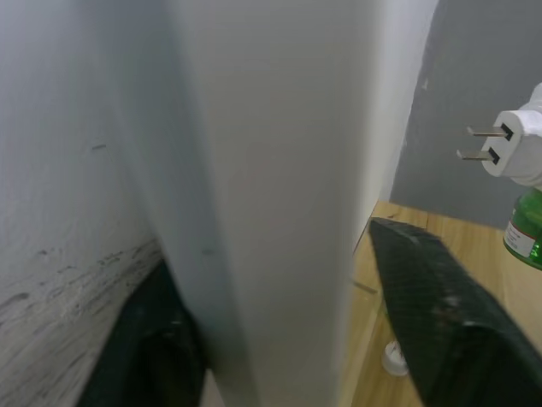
Distance from camera to the point at (378, 258): does it exceed 200 mm? Answer in JSON.
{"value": false}
the point at (69, 131) further than 50 mm from cam
Answer in JSON.
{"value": true}
Depth of the point at (18, 378) from the viewer? (Unit: millimetres) Answer in JSON.
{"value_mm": 69}
What is the true 3D distance from the point at (18, 378) to the point at (265, 349)? (Unit: millimetres) Answer in JSON.
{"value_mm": 52}
The point at (378, 258) is how far from the point at (220, 368)? (Unit: millimetres) Answer in JSON.
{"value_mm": 47}
How far apart, point to point, are the point at (97, 148) and the point at (282, 300)? (Unit: millimetres) Answer in JSON.
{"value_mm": 47}
Can you tell how far the point at (282, 300) is from the camera? (Unit: millimetres) Answer in JSON.
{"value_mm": 64}
